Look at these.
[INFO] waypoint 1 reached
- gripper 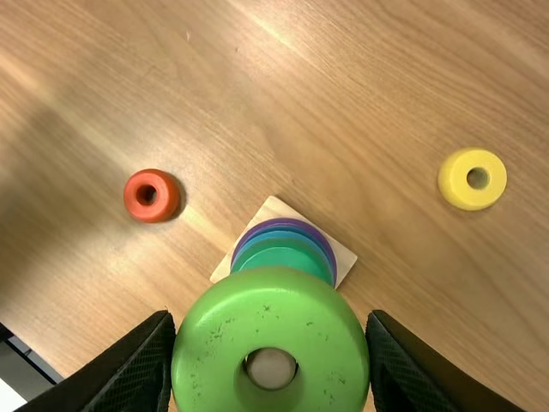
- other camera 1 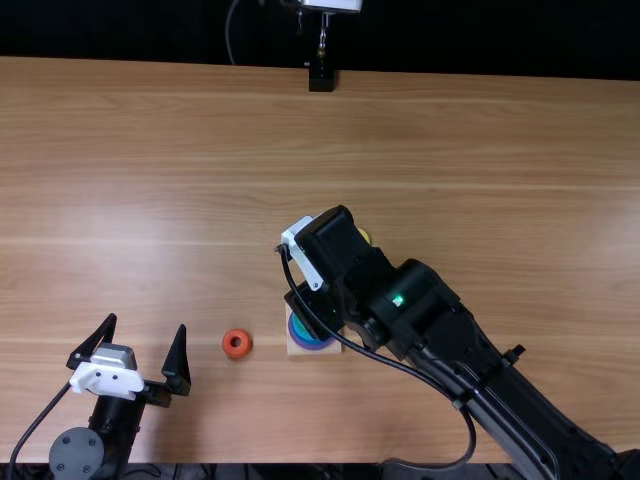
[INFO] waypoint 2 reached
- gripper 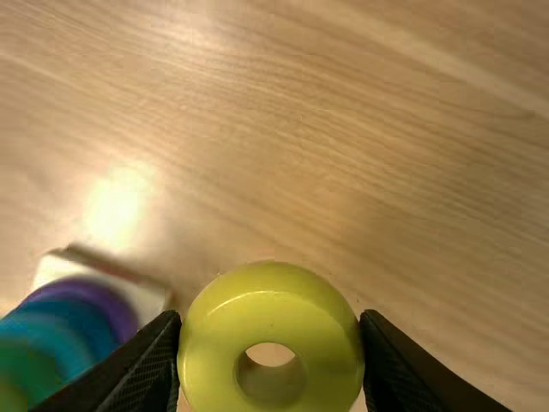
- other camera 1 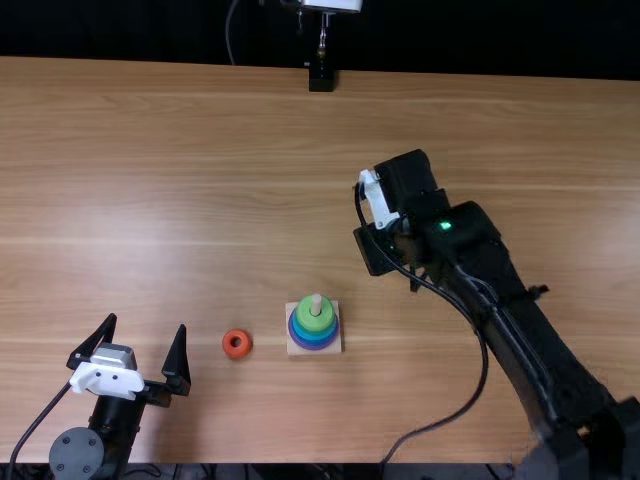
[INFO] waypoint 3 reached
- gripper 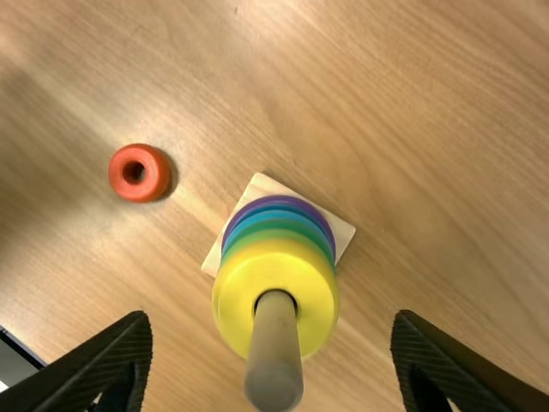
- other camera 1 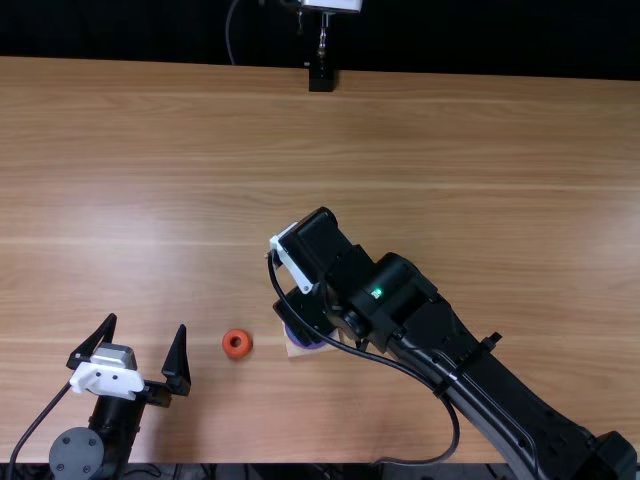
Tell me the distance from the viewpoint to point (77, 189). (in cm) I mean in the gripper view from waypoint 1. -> The camera is separated from point (77, 189) by 28.6 centimeters.
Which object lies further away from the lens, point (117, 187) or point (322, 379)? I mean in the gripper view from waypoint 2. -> Between point (322, 379) and point (117, 187), the one that lies farther from the camera is point (117, 187).
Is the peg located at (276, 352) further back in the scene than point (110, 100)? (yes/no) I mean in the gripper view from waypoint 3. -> no
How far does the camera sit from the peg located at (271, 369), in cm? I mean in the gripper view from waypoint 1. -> The z-distance from the camera to the peg located at (271, 369) is 8.7 centimeters.
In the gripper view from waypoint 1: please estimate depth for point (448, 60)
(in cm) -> The distance from the camera to point (448, 60) is 26.9 centimeters.
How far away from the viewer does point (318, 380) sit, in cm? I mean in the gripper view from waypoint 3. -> The image puts point (318, 380) at a depth of 27.0 centimeters.
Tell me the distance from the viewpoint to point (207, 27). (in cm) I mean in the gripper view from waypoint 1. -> Judging by eye, point (207, 27) is 28.0 centimeters from the camera.
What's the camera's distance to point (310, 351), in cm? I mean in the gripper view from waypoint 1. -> Looking through the camera, point (310, 351) is about 8.0 centimeters away.
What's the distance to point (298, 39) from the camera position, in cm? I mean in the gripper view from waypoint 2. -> The z-distance from the camera to point (298, 39) is 22.0 centimeters.
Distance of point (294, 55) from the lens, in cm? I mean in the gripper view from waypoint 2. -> Point (294, 55) is at a depth of 22.0 centimeters.
